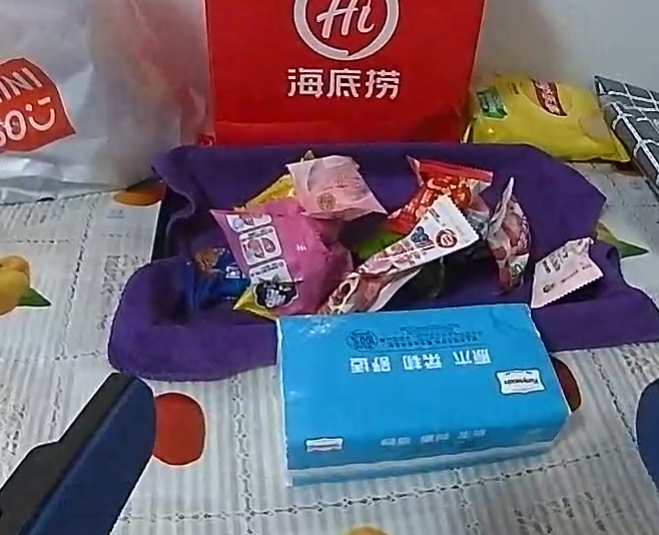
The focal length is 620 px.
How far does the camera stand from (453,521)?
320 mm

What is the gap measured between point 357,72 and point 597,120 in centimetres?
27.1

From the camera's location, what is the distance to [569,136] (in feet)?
1.86

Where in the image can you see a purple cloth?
(197, 330)

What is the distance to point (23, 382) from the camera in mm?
376

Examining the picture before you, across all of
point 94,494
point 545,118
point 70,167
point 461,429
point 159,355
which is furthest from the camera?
point 545,118

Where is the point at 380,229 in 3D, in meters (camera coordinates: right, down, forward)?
(0.036, -0.026, 0.433)

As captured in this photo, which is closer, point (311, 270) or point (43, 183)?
point (311, 270)

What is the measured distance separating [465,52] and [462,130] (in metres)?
0.09

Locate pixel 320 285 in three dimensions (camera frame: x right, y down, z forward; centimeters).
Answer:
(-0.6, 1.2, 40.5)

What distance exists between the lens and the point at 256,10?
0.45 metres

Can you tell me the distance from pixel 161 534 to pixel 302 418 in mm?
107

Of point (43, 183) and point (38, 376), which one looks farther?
point (43, 183)

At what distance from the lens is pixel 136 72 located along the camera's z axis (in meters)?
0.47

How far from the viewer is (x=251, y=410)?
0.37m

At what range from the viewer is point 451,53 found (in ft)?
1.58

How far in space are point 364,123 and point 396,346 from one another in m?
0.26

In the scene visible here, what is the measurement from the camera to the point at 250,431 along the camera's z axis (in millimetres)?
362
